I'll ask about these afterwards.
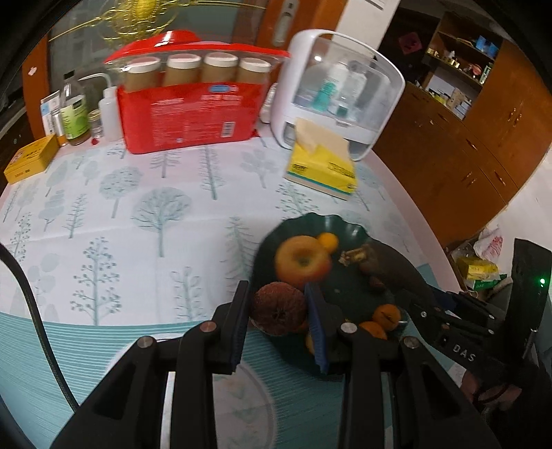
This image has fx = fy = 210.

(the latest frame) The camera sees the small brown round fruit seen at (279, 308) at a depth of 4.1 inches.
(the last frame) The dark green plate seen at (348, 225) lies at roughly 13.0 inches from the camera.
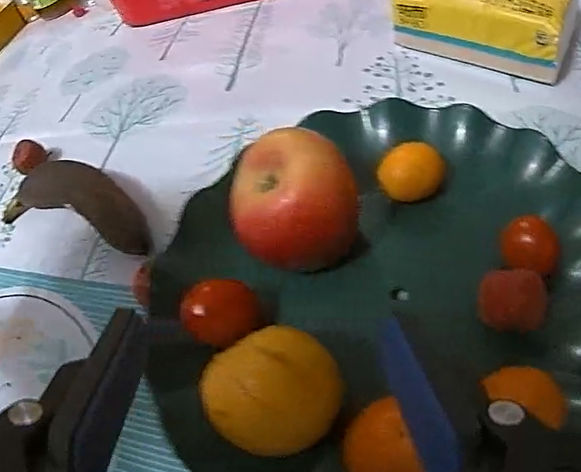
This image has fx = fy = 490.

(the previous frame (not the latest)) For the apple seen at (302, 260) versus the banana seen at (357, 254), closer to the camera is the banana.
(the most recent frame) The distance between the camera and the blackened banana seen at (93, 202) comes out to 11.2 inches.
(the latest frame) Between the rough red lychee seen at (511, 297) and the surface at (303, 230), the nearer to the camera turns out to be the rough red lychee seen at (511, 297).
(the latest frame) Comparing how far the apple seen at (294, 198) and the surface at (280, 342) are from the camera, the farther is the apple seen at (294, 198).
